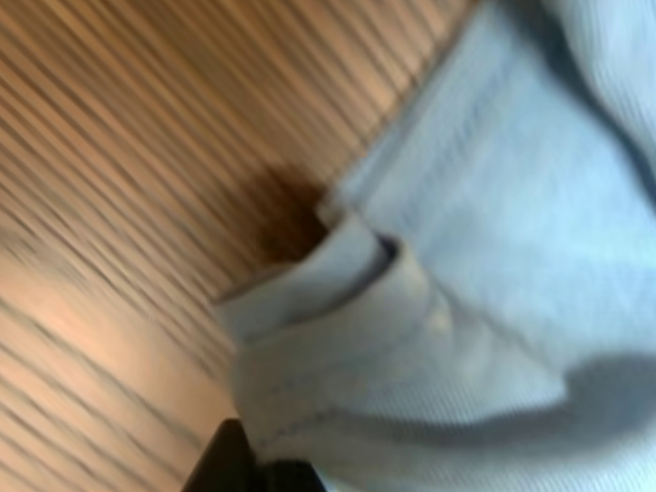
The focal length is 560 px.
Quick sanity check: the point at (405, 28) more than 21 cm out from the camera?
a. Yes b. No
b

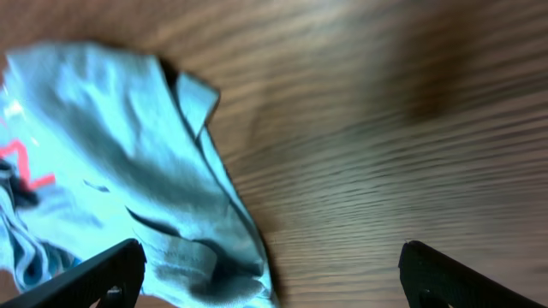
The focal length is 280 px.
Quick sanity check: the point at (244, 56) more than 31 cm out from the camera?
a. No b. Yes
a

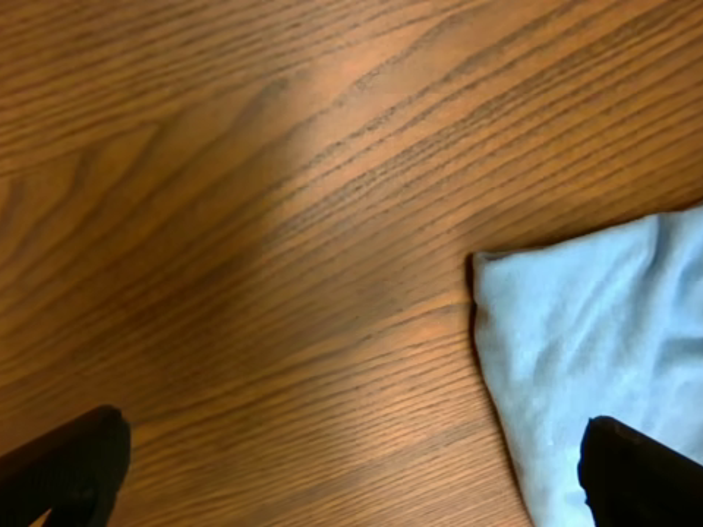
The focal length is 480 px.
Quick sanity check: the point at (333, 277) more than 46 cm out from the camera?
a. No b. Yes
a

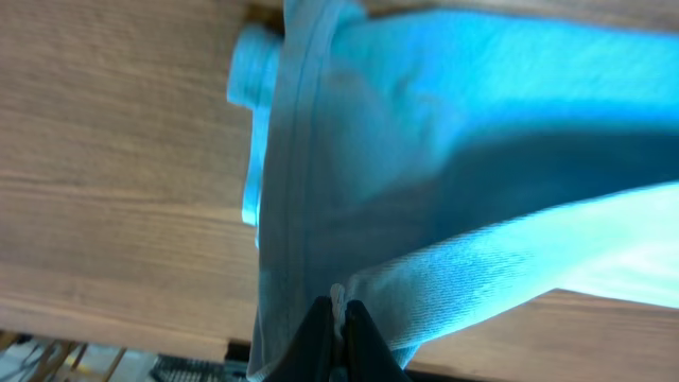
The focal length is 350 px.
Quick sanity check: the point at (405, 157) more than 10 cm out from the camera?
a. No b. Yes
b

